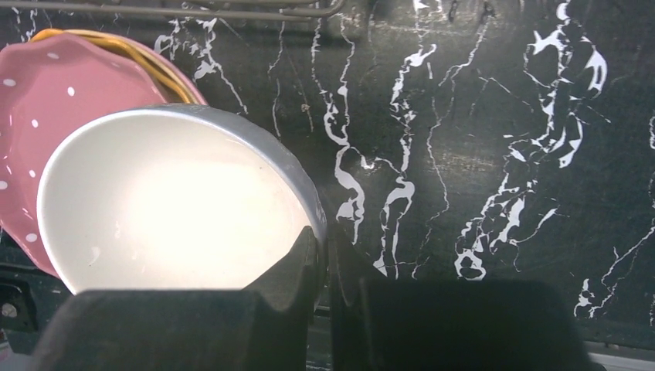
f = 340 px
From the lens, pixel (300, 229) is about 15.7cm away.
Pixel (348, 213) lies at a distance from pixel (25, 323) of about 42.9cm.
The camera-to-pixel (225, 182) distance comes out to 16.6cm.
